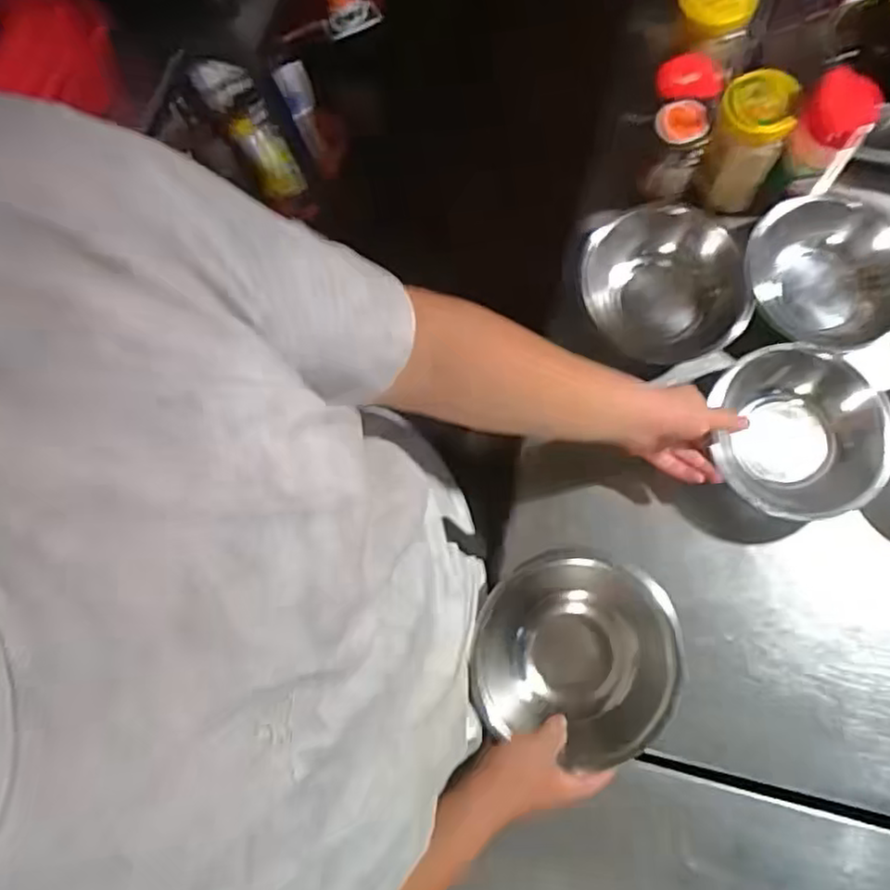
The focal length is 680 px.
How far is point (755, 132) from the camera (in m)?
0.729
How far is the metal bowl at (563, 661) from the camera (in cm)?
64.3
